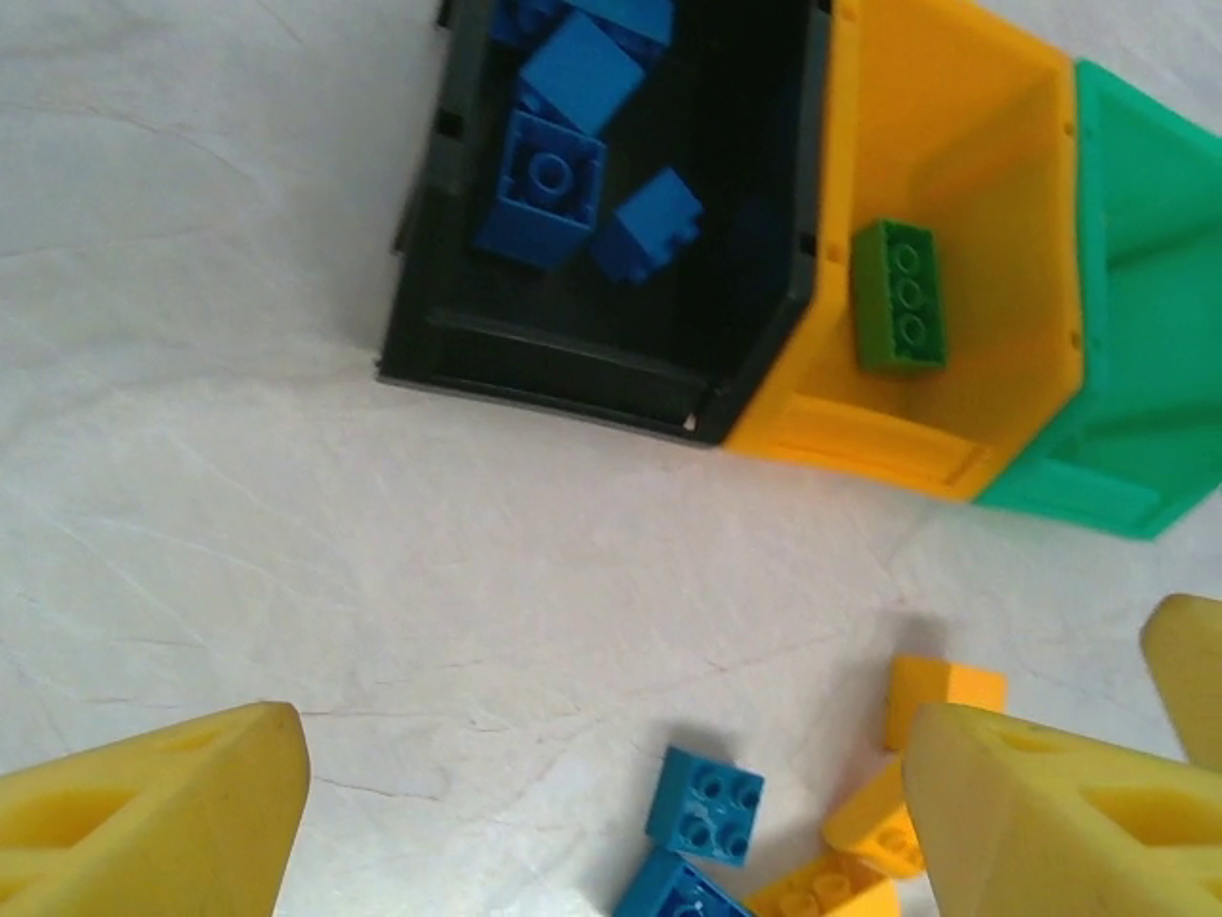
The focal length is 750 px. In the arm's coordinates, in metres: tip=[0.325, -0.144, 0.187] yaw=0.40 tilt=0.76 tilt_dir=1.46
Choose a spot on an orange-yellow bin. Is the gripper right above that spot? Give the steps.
Orange-yellow bin: pixel (955, 115)
Where the gripper would land: (387, 661)
Error right in the image ≈ 0.221 m
Error up in the image ≈ 0.223 m
Image right, in the arm's axes = (cos(yaw), sin(yaw)) = (cos(0.40), sin(0.40)) = (0.921, 0.389)
Image up, in the arm's axes = (-sin(yaw), cos(yaw)) = (-0.389, 0.921)
Move = error right * image right + error up * image up = 0.221 * (0.921, 0.389) + 0.223 * (-0.389, 0.921) = (0.117, 0.291) m
Goal = tip + move = (0.325, -0.144) + (0.117, 0.291) = (0.442, 0.147) m
Length of the move = sqrt(0.117^2 + 0.291^2) = 0.314 m
Lined up (within 0.02 m)? 0.314 >= 0.02, so no
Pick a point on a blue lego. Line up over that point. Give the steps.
Blue lego: pixel (707, 805)
Where the gripper would land: (387, 661)
Error right in the image ≈ 0.107 m
Error up in the image ≈ -0.052 m
Image right, in the arm's axes = (cos(yaw), sin(yaw)) = (cos(0.40), sin(0.40)) = (0.921, 0.389)
Image up, in the arm's axes = (-sin(yaw), cos(yaw)) = (-0.389, 0.921)
Move = error right * image right + error up * image up = 0.107 * (0.921, 0.389) + (-0.052) * (-0.389, 0.921) = (0.119, -0.006) m
Goal = tip + move = (0.325, -0.144) + (0.119, -0.006) = (0.444, -0.150) m
Length of the move = sqrt(0.119^2 + (-0.006)^2) = 0.119 m
Already lined up (within 0.02 m)? 0.119 >= 0.02, so no
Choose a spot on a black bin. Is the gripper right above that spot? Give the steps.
Black bin: pixel (575, 373)
Where the gripper would land: (387, 661)
Error right in the image ≈ 0.048 m
Error up in the image ≈ 0.090 m
Image right, in the arm's axes = (cos(yaw), sin(yaw)) = (cos(0.40), sin(0.40)) = (0.921, 0.389)
Image up, in the arm's axes = (-sin(yaw), cos(yaw)) = (-0.389, 0.921)
Move = error right * image right + error up * image up = 0.048 * (0.921, 0.389) + 0.090 * (-0.389, 0.921) = (0.009, 0.102) m
Goal = tip + move = (0.325, -0.144) + (0.009, 0.102) = (0.334, -0.042) m
Length of the move = sqrt(0.009^2 + 0.102^2) = 0.102 m
Lined up (within 0.02 m)? 0.102 >= 0.02, so no
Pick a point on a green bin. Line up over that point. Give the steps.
Green bin: pixel (1146, 325)
Where the gripper would land: (387, 661)
Error right in the image ≈ 0.346 m
Error up in the image ≈ 0.147 m
Image right, in the arm's axes = (cos(yaw), sin(yaw)) = (cos(0.40), sin(0.40)) = (0.921, 0.389)
Image up, in the arm's axes = (-sin(yaw), cos(yaw)) = (-0.389, 0.921)
Move = error right * image right + error up * image up = 0.346 * (0.921, 0.389) + 0.147 * (-0.389, 0.921) = (0.261, 0.270) m
Goal = tip + move = (0.325, -0.144) + (0.261, 0.270) = (0.586, 0.126) m
Length of the move = sqrt(0.261^2 + 0.270^2) = 0.376 m
Already lined up (within 0.02 m)? 0.376 >= 0.02, so no
